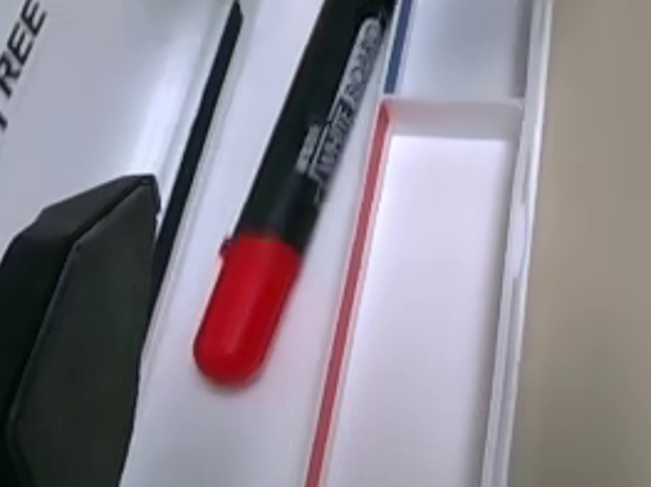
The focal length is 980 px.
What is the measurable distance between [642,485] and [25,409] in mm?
150

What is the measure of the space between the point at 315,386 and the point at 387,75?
0.082 meters

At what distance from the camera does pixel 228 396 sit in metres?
0.218

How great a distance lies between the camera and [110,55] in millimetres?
233

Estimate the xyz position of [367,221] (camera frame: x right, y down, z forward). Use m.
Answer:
(0.010, -0.006, 0.232)

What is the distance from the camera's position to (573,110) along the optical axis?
0.245 metres

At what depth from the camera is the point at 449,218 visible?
23.1 cm

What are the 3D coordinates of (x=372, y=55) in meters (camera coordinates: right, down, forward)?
(0.013, -0.050, 0.256)

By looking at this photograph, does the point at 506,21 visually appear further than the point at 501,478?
Yes

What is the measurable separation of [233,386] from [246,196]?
48 mm

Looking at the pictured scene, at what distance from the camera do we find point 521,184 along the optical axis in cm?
22.5

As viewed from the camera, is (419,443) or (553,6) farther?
(553,6)

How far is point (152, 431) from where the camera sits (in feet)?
0.714

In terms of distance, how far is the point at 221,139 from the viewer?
9.80 inches

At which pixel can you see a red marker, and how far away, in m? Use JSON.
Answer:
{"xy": [313, 166], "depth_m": 0.235}

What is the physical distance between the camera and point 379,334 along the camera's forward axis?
0.722 feet

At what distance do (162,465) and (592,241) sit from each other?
0.109m
